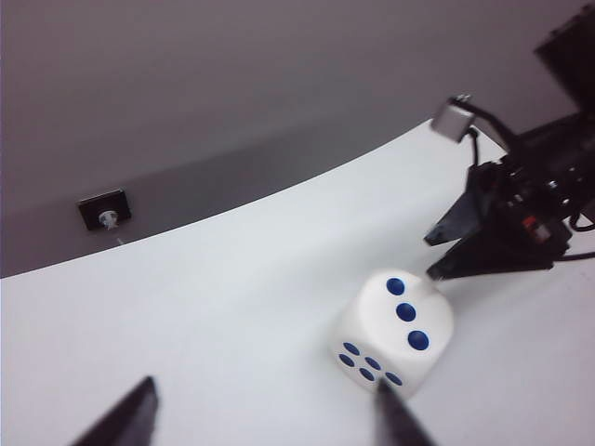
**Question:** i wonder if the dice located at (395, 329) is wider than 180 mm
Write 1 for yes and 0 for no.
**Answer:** 0

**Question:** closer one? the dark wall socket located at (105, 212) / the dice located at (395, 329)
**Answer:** the dice

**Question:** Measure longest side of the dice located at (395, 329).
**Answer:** 113 mm

